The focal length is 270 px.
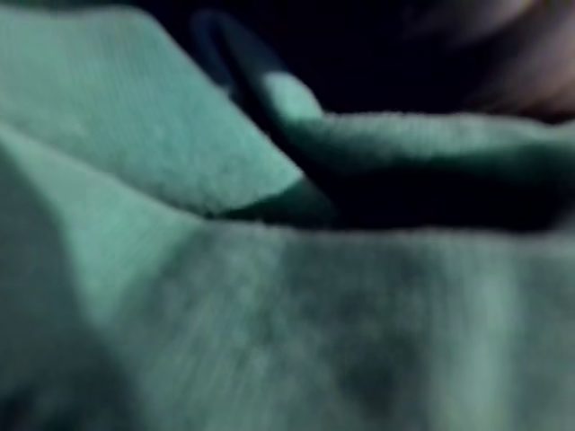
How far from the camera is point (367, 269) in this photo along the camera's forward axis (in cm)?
7.3

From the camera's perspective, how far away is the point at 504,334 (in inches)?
2.36

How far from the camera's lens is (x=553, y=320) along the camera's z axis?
5.9cm

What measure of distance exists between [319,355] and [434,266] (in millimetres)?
38

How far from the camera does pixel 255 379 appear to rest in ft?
0.204

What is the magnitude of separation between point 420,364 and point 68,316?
0.085m

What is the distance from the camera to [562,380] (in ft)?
0.173

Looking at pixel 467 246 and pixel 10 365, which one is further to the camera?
pixel 467 246

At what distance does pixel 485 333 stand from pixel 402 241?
0.089 feet

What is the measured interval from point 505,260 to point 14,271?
0.406ft

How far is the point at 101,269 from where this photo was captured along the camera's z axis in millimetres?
77

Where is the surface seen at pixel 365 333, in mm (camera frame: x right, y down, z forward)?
(17, 27, 67)

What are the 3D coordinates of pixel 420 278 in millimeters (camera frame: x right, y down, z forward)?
(32, 14, 70)

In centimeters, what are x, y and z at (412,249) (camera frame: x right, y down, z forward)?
(3.2, 0.7, 7.4)

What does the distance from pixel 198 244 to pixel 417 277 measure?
0.063m

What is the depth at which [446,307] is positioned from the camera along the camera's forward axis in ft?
0.219

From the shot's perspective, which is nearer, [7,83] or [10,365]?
[10,365]

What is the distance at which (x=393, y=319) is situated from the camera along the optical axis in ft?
0.218

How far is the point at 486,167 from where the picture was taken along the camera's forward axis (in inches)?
2.94

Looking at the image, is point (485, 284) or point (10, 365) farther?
point (485, 284)
